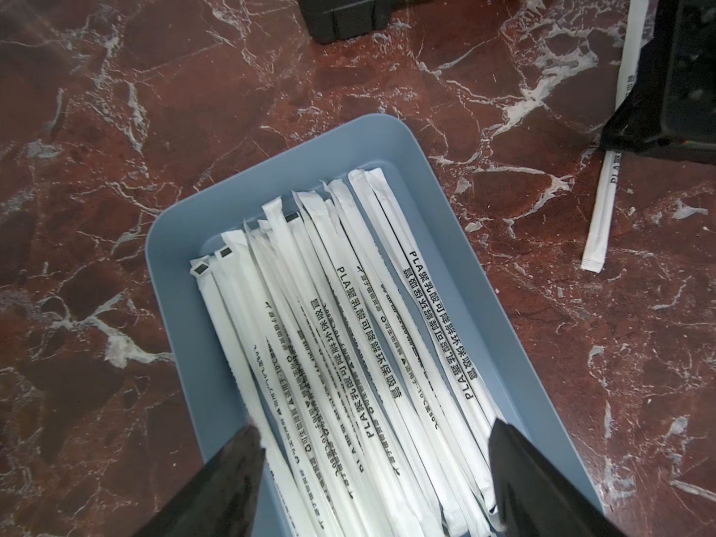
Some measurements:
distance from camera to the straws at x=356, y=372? Estimated at 0.200 m.
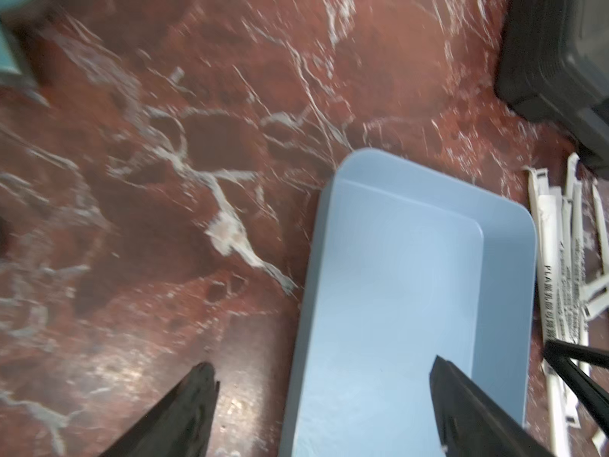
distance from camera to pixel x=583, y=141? Estimated at 0.249 m.
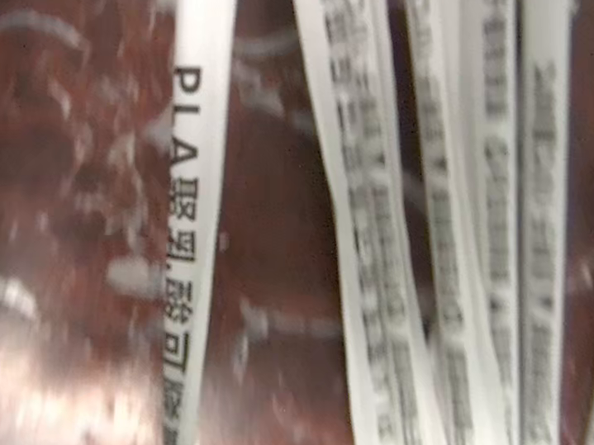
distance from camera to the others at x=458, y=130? Estimated at 0.120 m.
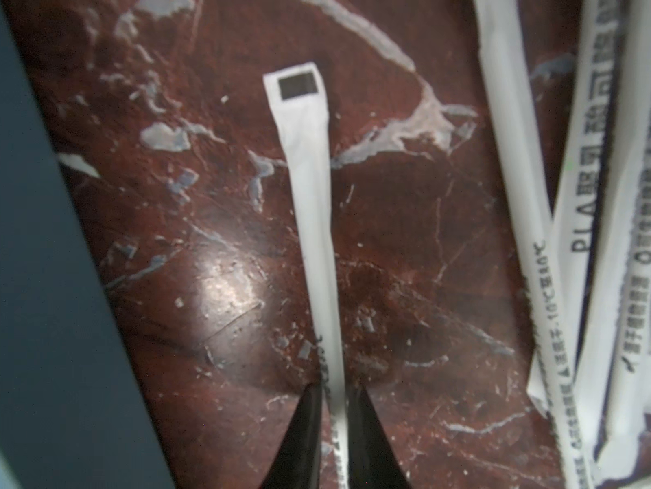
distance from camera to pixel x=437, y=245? Estimated at 0.087 m.
